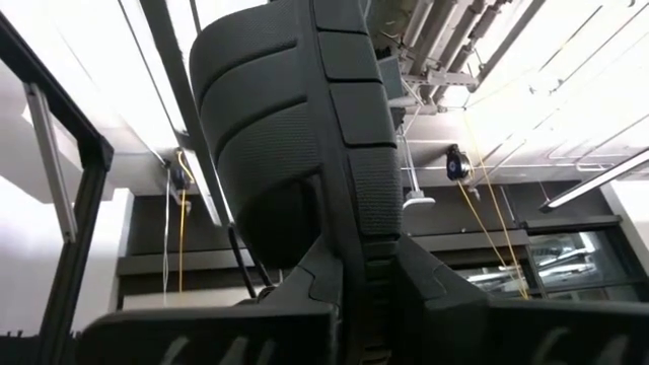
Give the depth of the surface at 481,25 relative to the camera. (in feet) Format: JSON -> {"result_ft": 6.7}
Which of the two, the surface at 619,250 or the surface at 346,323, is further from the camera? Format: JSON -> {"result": "surface at 619,250"}
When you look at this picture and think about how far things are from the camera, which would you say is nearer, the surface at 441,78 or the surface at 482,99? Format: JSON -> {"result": "surface at 441,78"}
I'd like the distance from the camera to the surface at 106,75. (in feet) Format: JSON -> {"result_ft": 7.5}
